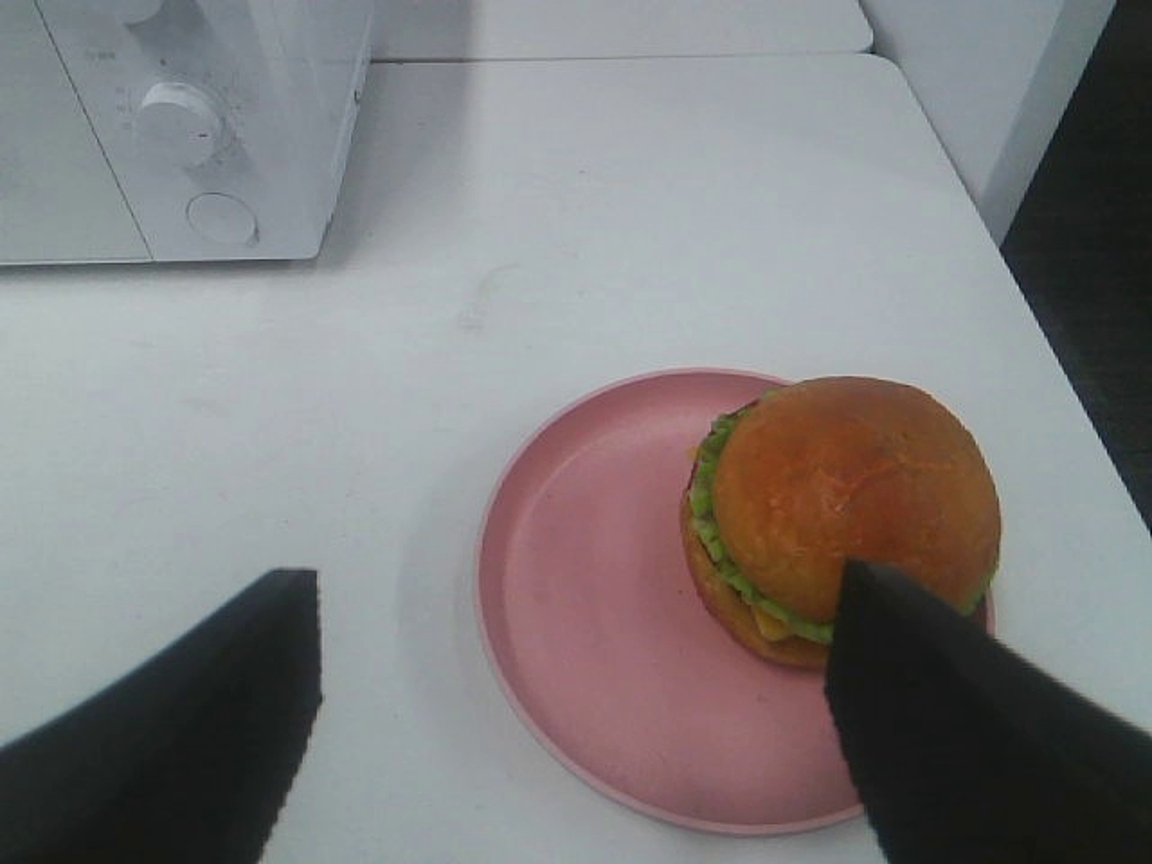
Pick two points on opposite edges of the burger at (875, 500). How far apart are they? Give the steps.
Real span ≈ 11.7 cm
Opposite edges: (690, 568), (984, 461)
Apparent span = √((984 − 690)² + (568 − 461)²) = 313 px
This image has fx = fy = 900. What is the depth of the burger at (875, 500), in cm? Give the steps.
Distance from the camera = focal length × real span ÷ apparent span = 900 × 11.7 ÷ 313 = 33.6 cm
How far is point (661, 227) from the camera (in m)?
0.56
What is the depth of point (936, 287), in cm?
52.2
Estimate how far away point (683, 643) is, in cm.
37.3
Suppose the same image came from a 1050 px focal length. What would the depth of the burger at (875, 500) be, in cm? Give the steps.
Distance from the camera = focal length × real span ÷ apparent span = 1050 × 11.7 ÷ 313 = 39.2 cm
